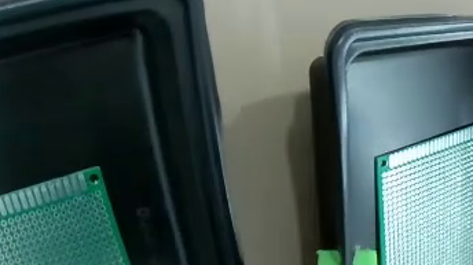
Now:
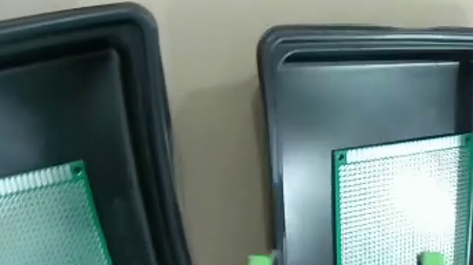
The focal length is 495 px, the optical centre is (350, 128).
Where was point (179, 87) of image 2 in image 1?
hidden
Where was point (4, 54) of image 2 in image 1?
[9, 36]
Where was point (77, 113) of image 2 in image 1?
[92, 109]
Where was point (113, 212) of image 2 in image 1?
[138, 224]
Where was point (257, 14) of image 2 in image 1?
out of view
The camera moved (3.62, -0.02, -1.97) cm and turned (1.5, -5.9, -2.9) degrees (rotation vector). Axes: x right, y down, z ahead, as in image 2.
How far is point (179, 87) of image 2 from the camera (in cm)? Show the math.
Match in image 1: hidden, so can't triangulate
Depth ~ 18.1 cm
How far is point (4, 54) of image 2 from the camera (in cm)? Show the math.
Match in image 1: (9, 36)
Lens distortion: too large to triangulate
Depth ~ 12.3 cm
